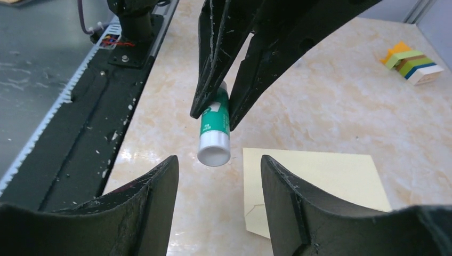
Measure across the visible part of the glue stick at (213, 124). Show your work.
Physical size ≈ 1.7 cm
Endpoints: (201, 124), (228, 124)
Size in pixels = 228 − 201 = 27 px
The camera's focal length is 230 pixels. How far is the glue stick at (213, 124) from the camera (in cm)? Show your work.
Depth = focal length × physical size / size in pixels = 230 × 1.7 / 27 = 14.5 cm
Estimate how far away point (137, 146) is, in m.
0.359
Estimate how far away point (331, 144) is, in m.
0.397
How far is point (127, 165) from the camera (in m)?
0.339
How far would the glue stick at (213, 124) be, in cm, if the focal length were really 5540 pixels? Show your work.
Depth = focal length × physical size / size in pixels = 5540 × 1.7 / 27 = 348.8 cm
